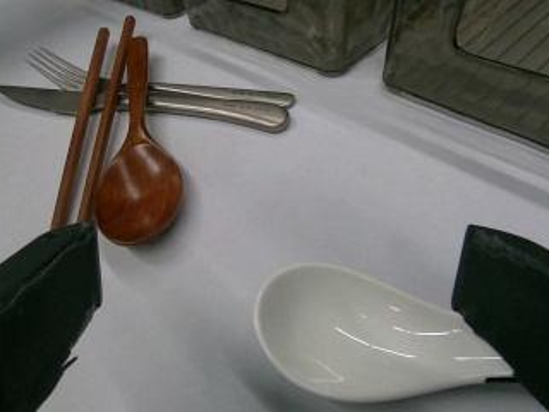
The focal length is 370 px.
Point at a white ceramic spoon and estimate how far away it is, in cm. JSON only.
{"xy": [361, 342], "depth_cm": 11.8}
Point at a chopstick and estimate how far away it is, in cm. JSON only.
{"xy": [127, 26], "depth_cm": 28.7}
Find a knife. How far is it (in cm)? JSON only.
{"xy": [258, 115], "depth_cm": 20.6}
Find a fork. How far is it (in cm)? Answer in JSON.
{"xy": [66, 74], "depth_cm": 28.4}
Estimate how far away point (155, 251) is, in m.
0.16
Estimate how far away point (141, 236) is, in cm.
15.7
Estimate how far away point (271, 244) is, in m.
0.15
